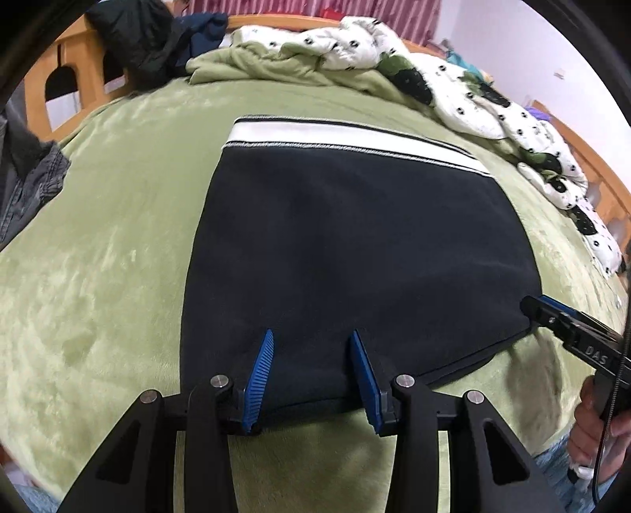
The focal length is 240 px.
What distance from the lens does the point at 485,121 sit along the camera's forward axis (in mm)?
503

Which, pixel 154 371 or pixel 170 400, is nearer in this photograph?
pixel 170 400

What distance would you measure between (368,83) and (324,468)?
2.653 ft

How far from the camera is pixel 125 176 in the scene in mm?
216

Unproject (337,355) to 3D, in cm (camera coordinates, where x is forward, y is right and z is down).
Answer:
(11.1, 1.2, 3.9)

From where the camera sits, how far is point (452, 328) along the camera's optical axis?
0.119 metres

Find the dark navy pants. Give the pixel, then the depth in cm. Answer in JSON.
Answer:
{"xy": [355, 252], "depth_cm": 14.8}

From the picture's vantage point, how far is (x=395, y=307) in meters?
0.127

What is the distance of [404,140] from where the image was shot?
0.233 m

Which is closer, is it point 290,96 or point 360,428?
point 360,428

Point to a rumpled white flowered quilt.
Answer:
(453, 87)

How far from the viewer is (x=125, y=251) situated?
0.517ft

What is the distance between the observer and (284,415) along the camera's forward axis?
0.314ft

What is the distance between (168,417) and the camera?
0.201 feet

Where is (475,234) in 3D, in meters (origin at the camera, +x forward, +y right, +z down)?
(0.174, 0.142, -0.035)

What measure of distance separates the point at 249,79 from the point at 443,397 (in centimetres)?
79.9

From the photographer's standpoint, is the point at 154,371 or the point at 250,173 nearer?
the point at 154,371

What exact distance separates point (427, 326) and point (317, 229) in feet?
0.301

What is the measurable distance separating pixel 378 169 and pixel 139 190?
24.7cm
